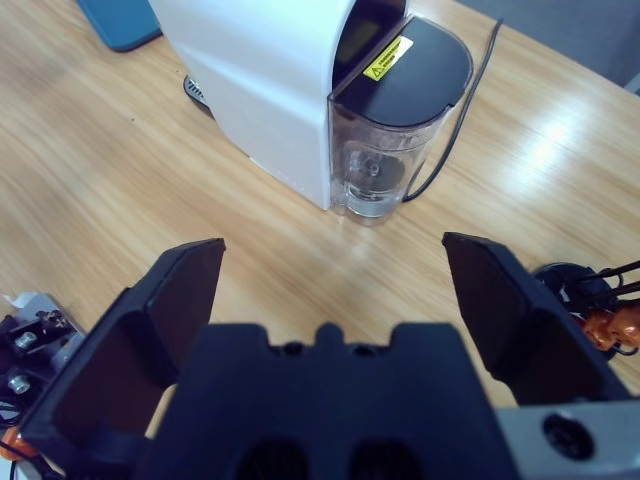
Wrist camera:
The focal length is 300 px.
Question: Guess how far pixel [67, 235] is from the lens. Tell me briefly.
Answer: Around 355mm.

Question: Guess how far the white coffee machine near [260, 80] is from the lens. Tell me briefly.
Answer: Roughly 229mm.

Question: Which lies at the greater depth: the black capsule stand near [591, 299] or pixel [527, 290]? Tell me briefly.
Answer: The farther one is the black capsule stand near [591, 299].

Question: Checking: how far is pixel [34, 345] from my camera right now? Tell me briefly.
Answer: Somewhere near 280mm.

